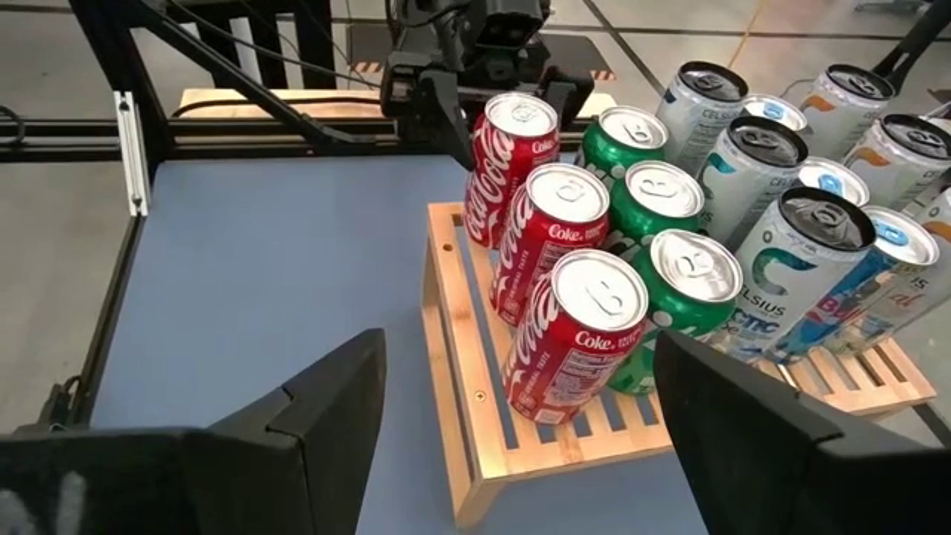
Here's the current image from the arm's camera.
The red cola can at pixel (556, 223) sits 19.6 cm from the gripper's fingertips.
The distance from the fingertips to the green Sprite can at pixel (659, 193) is 24.7 cm.
